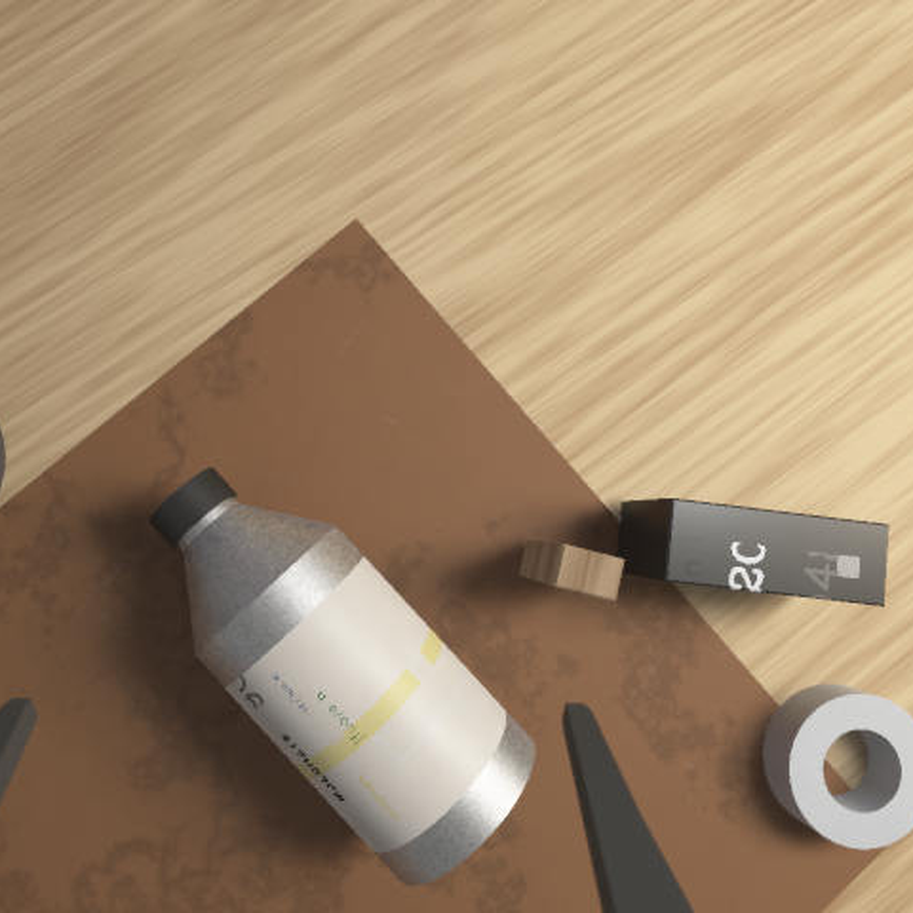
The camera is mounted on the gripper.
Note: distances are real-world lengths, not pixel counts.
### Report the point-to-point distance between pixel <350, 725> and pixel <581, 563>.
9.5 centimeters

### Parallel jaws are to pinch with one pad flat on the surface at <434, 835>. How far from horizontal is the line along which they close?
74°

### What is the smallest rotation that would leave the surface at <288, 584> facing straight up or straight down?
17°

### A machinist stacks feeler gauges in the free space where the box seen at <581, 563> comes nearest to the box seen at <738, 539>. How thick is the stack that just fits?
1.6 centimeters

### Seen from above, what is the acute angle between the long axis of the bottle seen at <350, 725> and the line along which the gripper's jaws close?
47°

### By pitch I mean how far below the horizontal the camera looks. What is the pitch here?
80°

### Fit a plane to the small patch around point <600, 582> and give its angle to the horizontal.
0°

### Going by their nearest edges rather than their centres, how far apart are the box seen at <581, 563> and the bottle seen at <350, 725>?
4.1 centimeters

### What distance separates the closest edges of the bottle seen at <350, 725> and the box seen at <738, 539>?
7.2 centimeters

